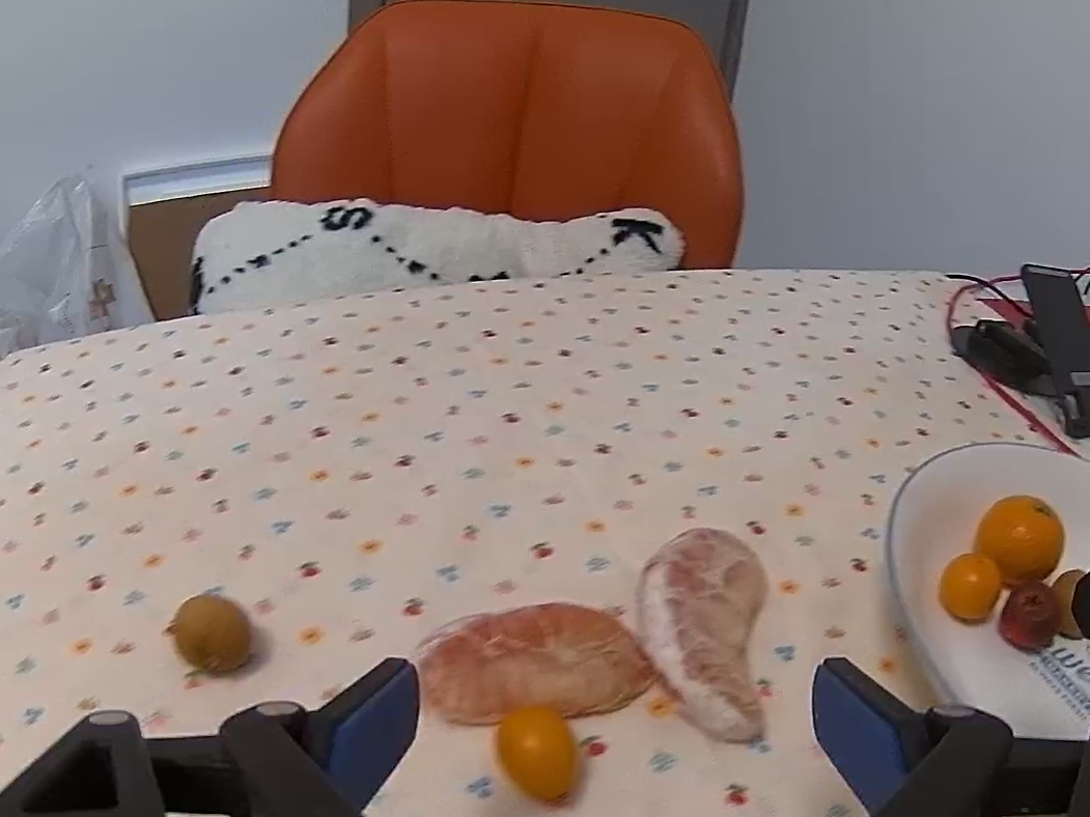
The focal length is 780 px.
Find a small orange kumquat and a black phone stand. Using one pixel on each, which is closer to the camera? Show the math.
Small orange kumquat: pixel (538, 750), depth ≈ 20.6 cm
Black phone stand: pixel (1070, 356), depth ≈ 43.3 cm
Comparison: 20.6 < 43.3
Closer to the camera: small orange kumquat
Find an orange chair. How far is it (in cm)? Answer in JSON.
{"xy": [515, 128], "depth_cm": 74.1}
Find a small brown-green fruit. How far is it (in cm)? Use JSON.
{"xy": [212, 632], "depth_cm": 21.7}
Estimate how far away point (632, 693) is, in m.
0.241
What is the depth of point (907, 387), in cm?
43.6
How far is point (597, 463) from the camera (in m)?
0.340
